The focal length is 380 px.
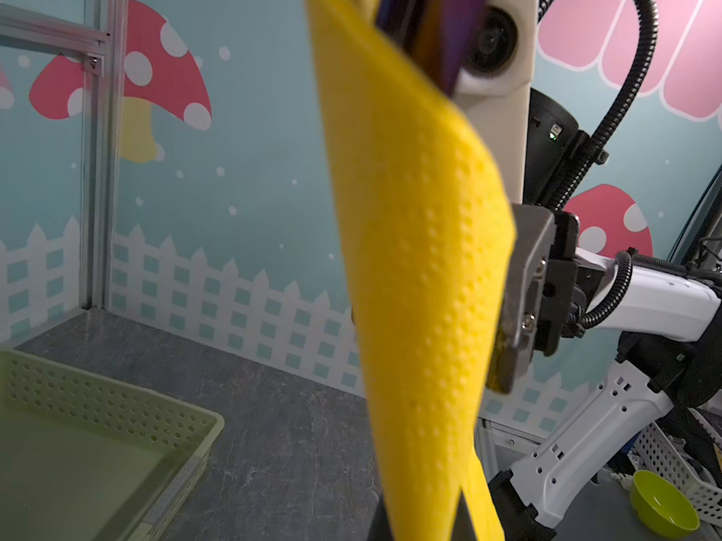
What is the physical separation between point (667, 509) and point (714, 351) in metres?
0.473

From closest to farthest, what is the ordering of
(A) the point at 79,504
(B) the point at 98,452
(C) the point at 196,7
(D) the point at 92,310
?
(A) the point at 79,504 → (B) the point at 98,452 → (C) the point at 196,7 → (D) the point at 92,310

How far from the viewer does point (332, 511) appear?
0.529m

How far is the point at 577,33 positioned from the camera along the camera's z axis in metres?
0.528

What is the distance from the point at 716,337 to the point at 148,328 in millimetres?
862

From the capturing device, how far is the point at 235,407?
0.657 meters

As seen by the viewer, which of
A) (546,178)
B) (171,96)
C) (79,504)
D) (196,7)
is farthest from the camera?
(171,96)

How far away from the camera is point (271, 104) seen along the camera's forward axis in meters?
0.661

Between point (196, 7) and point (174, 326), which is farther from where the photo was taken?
point (174, 326)

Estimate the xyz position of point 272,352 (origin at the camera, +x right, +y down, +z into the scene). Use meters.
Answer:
(-0.171, 0.155, 0.811)

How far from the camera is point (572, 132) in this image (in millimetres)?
214

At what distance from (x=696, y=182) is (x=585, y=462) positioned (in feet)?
1.568

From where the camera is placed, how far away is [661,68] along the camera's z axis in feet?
1.694

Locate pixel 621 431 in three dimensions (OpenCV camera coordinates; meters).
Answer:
(0.286, 0.166, 0.378)

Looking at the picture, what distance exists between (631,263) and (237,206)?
24.82 inches

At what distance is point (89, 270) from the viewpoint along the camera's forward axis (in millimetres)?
801

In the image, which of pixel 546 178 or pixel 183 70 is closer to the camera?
pixel 546 178

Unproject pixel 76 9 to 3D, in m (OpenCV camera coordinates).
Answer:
(-0.406, -0.356, 0.639)

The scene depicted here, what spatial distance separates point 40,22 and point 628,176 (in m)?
0.863

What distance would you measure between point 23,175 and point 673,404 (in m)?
0.904

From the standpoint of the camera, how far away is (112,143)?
0.732 meters

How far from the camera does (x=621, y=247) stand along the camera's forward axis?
60.3 centimetres

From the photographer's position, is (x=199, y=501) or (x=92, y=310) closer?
(x=199, y=501)
